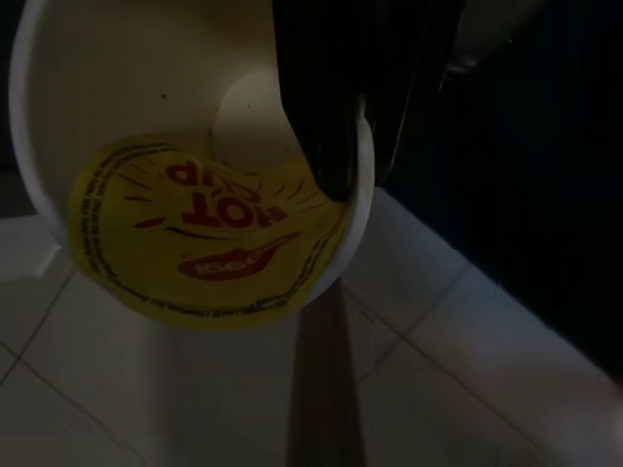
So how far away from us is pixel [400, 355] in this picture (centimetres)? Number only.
72.4
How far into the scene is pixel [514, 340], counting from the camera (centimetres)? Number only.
68.1
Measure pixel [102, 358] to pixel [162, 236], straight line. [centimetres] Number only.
89.0
